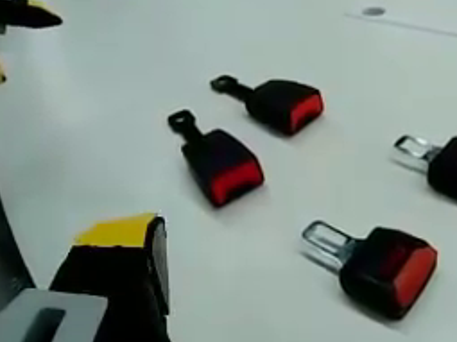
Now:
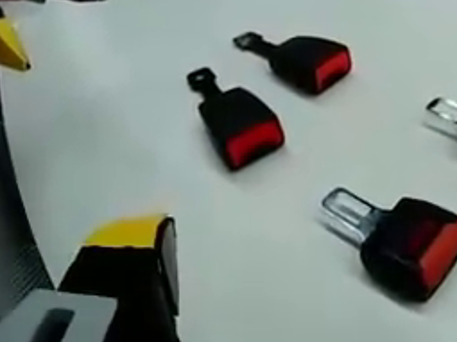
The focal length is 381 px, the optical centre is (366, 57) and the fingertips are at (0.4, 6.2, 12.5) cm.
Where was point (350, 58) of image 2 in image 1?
[322, 100]
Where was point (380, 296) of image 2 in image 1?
[359, 315]
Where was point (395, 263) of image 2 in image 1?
[370, 284]
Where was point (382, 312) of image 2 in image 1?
[361, 330]
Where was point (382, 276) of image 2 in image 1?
[360, 297]
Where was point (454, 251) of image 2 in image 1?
[424, 274]
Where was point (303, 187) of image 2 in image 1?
[283, 221]
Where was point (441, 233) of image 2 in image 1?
[412, 258]
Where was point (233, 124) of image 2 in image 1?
[215, 164]
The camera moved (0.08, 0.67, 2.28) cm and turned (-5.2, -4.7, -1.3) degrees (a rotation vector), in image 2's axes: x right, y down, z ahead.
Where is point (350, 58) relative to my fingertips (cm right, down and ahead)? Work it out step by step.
Same point in image 1: (322, 100)
Lens distortion: small
With the camera's turn undone = (322, 100) rotated by (5.2, 4.7, 1.3) degrees = (353, 64)
Shift in y = 64 - 58 = 6 px, too small to triangulate
Depth ≈ 35.9 cm
Right of the camera = (x - centre x) × depth / focal length = (350 - 366) × 35.9 / 381 = -1.5 cm
Down from the camera = (y - centre y) × depth / focal length = (58 - 57) × 35.9 / 381 = 0.1 cm
From the fingertips = (right, down, depth) - fingertips = (-1.5, 0.1, 35.9) - (0.4, 6.2, 12.5) = (-1.9, -6.1, 23.4) cm
Between the fingers? no
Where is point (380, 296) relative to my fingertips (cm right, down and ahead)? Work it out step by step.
Same point in image 1: (359, 315)
Lens distortion: too large to triangulate
Depth ≈ 17.9 cm
Right of the camera ≈ 0.8 cm
Down from the camera ≈ 13.2 cm
From the fingertips = (right, down, depth) - fingertips = (0.8, 13.2, 17.9) - (0.4, 6.2, 12.5) = (0.4, 7.0, 5.4) cm
Between the fingers? no
